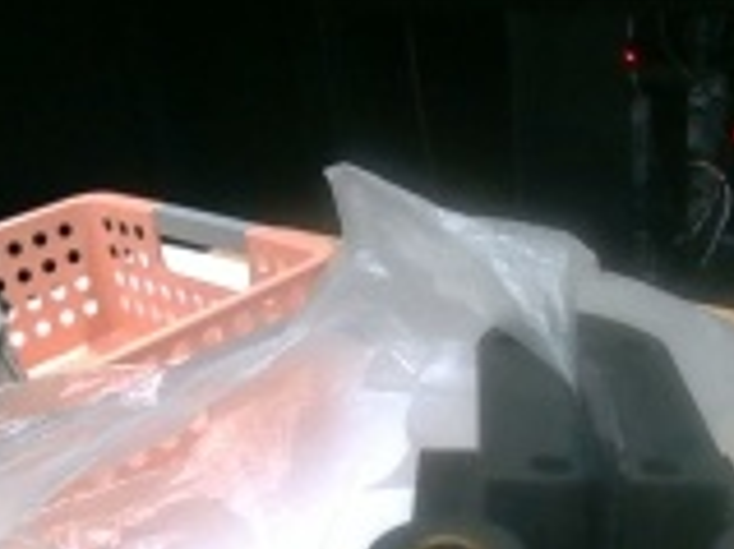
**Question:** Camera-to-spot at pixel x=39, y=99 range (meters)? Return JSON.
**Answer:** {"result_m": 1.299}

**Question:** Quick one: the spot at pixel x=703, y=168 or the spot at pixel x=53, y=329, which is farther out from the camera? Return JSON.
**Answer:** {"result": "spot at pixel x=703, y=168"}

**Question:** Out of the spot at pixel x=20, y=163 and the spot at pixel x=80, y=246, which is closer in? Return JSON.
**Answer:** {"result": "spot at pixel x=80, y=246"}

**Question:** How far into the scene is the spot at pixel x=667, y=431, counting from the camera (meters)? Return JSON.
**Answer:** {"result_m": 0.083}

